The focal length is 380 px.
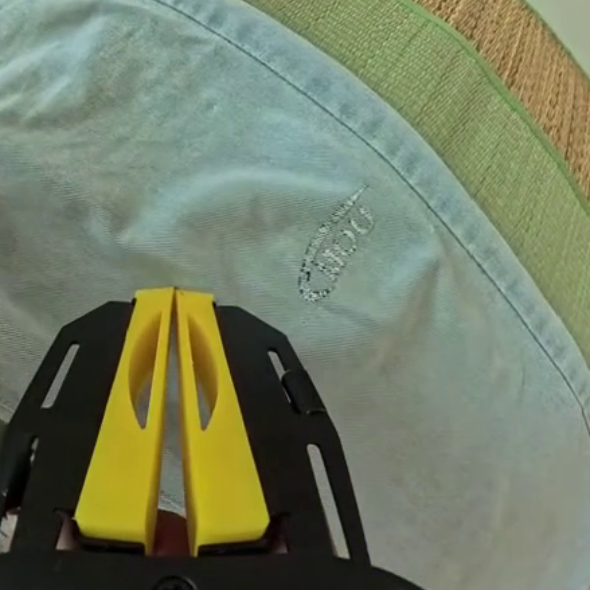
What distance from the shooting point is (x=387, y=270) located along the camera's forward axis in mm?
201

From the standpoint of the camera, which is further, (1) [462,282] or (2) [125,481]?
(1) [462,282]

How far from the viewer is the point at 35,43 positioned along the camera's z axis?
14.7 centimetres

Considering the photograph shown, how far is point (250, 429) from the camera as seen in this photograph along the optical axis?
0.248 ft

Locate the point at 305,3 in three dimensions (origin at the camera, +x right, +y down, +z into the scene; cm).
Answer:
(2.2, -19.4, 21.6)

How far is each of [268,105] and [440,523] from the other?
0.25 meters

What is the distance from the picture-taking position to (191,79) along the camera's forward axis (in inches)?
6.97

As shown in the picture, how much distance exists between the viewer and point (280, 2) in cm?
20.8

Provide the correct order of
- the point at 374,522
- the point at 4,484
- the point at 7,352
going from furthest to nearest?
the point at 374,522, the point at 7,352, the point at 4,484

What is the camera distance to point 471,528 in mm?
204

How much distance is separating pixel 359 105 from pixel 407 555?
10.02 inches

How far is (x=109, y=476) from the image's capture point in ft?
0.19

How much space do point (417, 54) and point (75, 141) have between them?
236 millimetres

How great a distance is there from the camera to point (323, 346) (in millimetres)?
184

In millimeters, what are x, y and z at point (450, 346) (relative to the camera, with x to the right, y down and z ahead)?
(90, 28, 212)

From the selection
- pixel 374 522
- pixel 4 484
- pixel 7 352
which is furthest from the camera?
pixel 374 522

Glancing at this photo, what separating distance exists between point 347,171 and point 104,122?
0.424 ft

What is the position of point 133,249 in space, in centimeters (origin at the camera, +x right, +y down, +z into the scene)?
(-7.2, -2.1, 15.8)

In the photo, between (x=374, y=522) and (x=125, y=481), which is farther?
(x=374, y=522)

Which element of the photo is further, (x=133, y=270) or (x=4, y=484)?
(x=133, y=270)

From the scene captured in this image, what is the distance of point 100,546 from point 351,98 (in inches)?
9.12

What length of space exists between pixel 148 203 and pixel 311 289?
0.289 ft

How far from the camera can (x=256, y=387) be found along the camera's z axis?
85mm
